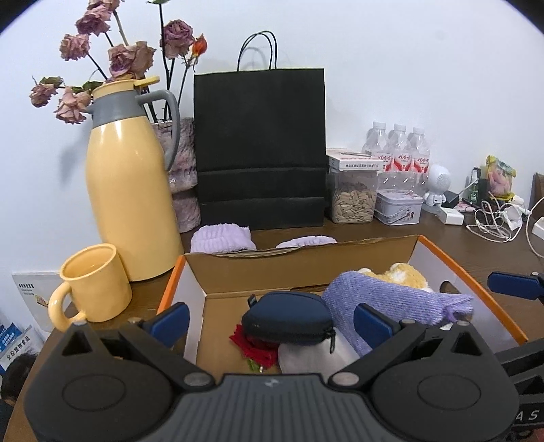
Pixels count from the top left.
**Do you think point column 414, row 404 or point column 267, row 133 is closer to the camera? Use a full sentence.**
Between point column 414, row 404 and point column 267, row 133, the lens is nearest to point column 414, row 404.

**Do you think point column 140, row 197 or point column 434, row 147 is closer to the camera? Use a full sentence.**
Between point column 140, row 197 and point column 434, row 147, the lens is nearest to point column 140, row 197.

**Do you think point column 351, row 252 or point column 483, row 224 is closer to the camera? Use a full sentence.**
Between point column 351, row 252 and point column 483, row 224, the lens is nearest to point column 351, row 252.

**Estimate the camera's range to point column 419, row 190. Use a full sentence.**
Seen from the camera, point column 419, row 190 lies at a depth of 596 millimetres.

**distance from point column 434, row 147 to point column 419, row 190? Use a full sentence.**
The distance from point column 434, row 147 to point column 419, row 190 is 146 millimetres.

